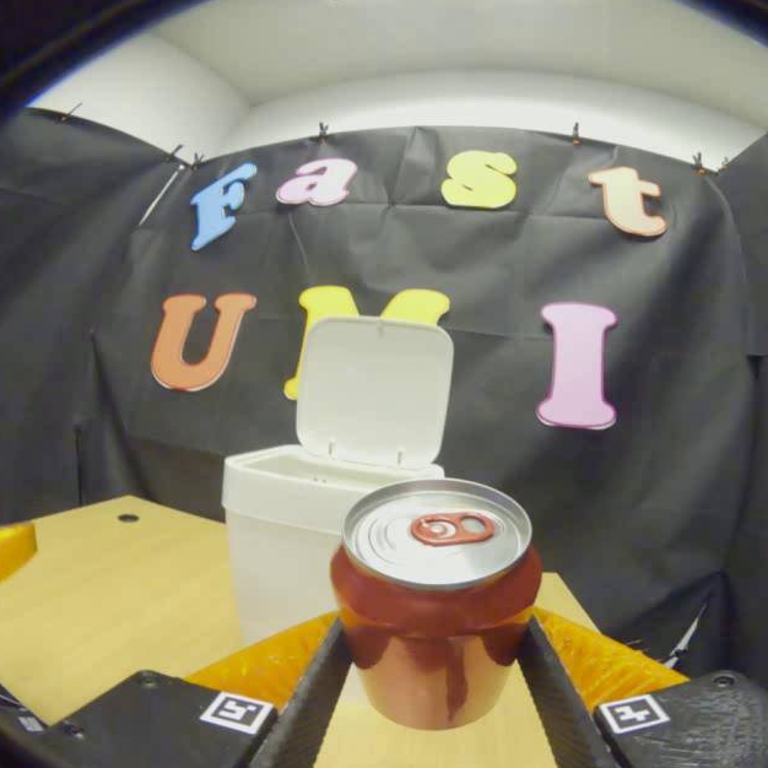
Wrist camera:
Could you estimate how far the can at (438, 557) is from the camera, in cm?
approx. 10.0 cm
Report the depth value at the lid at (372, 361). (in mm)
approx. 477 mm
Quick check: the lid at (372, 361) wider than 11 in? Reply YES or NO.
NO
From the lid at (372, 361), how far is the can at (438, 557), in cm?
approx. 41.5 cm
